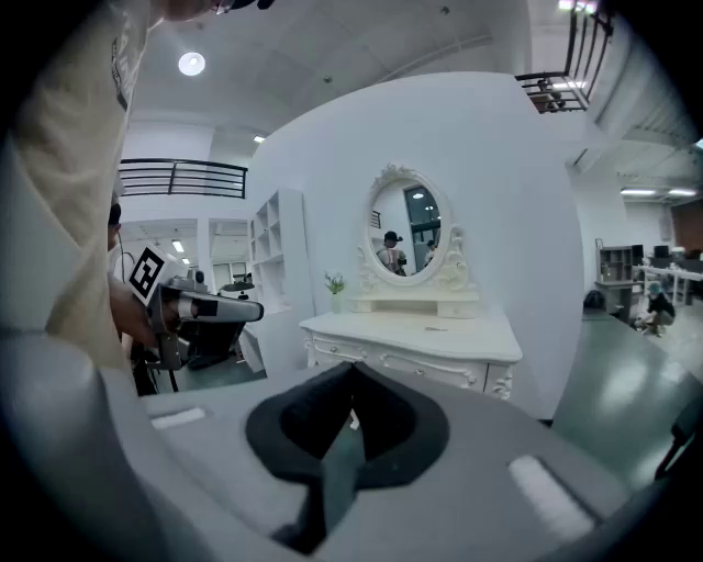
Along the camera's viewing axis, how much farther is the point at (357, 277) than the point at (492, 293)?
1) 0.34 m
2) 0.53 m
2) 0.53 m
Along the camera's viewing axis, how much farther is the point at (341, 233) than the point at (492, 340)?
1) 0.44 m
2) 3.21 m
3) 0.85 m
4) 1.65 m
3) 0.85 m
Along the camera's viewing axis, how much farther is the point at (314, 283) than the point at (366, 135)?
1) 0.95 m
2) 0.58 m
2) 0.58 m
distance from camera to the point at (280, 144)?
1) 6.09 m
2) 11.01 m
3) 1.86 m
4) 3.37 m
3) 1.86 m
